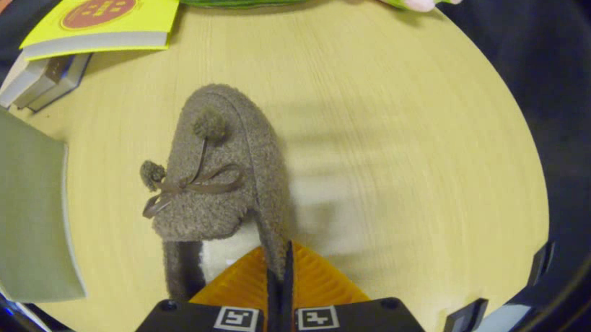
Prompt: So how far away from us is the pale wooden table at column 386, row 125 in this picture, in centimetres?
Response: Depth: 22.9 cm.

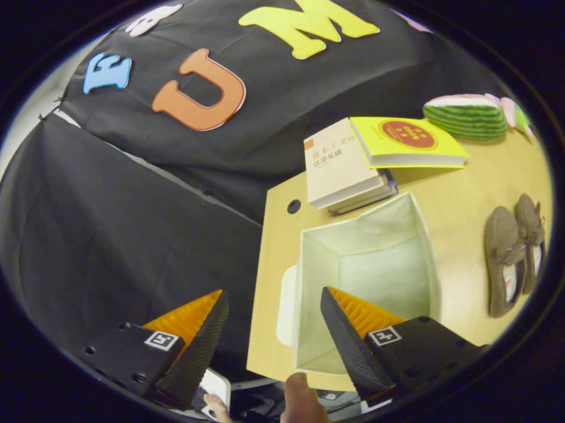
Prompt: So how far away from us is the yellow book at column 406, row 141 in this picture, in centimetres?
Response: Depth: 30.9 cm.

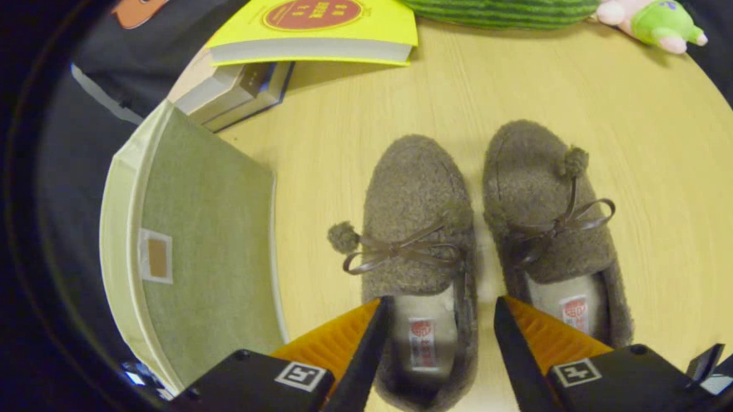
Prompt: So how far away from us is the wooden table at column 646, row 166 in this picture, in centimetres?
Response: Depth: 16.1 cm.

